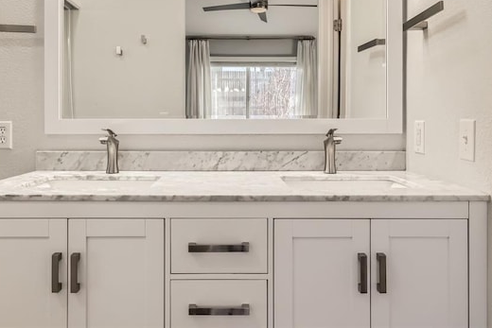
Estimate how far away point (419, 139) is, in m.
1.528
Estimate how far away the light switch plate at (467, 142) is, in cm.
121.0
